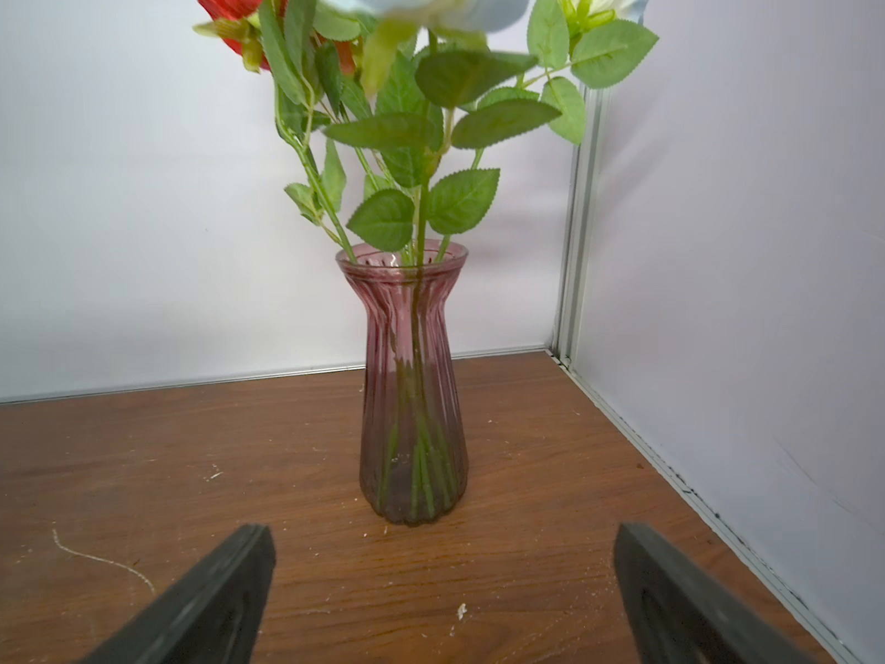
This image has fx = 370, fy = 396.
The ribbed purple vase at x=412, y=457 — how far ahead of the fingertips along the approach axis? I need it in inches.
about 6.6 inches
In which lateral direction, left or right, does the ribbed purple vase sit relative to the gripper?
left
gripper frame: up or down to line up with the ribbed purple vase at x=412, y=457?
down
